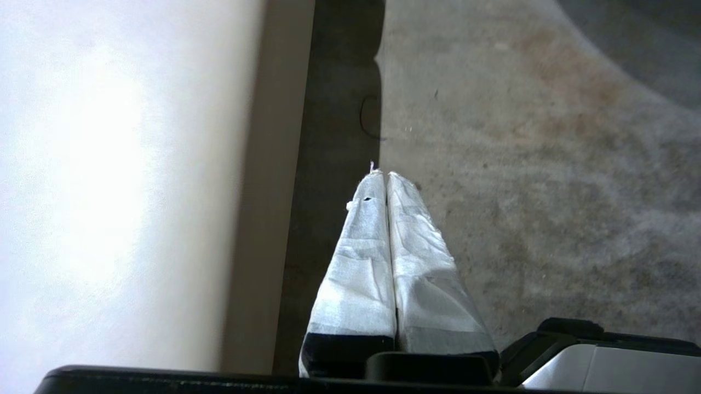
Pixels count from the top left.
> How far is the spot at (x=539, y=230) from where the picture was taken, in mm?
638
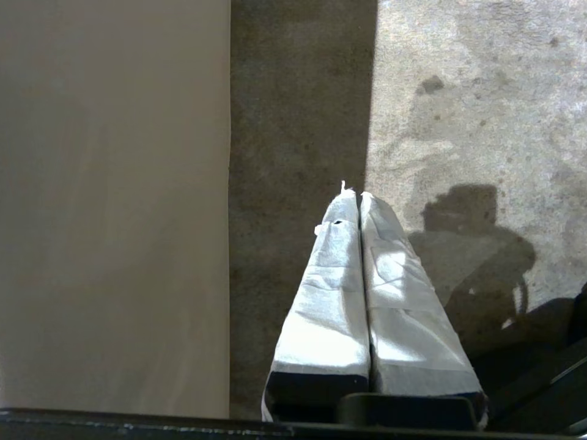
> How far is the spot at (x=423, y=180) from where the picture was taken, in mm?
476
